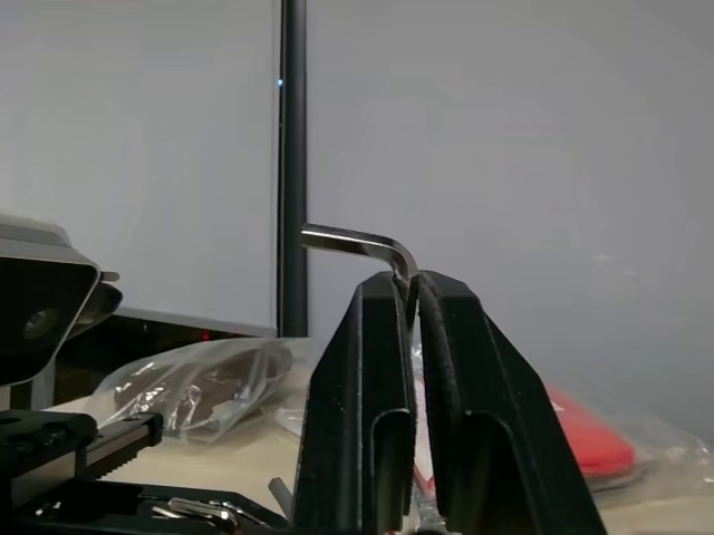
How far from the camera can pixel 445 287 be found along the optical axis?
83 mm

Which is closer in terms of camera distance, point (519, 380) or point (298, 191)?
point (519, 380)

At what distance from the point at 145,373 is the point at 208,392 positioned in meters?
0.091

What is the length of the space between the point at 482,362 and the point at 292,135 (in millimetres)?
852

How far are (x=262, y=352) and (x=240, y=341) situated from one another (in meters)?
0.050

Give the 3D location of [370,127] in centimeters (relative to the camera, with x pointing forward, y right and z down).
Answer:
(81.0, 3.4, -25.9)

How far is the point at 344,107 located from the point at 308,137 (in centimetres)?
9.1

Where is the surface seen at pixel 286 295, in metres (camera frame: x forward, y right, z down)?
(0.894, -0.135, 0.058)

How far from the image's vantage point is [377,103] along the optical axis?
80.2cm

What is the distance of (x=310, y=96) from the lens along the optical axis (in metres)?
0.851

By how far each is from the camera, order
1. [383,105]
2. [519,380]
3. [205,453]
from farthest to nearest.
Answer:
[383,105] → [205,453] → [519,380]

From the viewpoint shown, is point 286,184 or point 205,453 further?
point 286,184

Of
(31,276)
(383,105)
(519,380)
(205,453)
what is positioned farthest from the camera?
(383,105)

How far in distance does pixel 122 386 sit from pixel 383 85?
0.641m

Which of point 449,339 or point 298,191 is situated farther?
point 298,191

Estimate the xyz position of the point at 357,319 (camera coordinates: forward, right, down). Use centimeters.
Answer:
(7.4, 0.1, 0.9)

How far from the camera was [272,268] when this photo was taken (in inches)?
35.06

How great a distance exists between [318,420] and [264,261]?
0.855m

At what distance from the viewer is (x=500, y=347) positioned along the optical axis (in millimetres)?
68

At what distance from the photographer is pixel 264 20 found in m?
0.856

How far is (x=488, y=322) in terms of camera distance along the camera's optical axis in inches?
2.83

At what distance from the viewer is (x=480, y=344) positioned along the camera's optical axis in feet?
0.220

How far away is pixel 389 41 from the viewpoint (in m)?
0.788
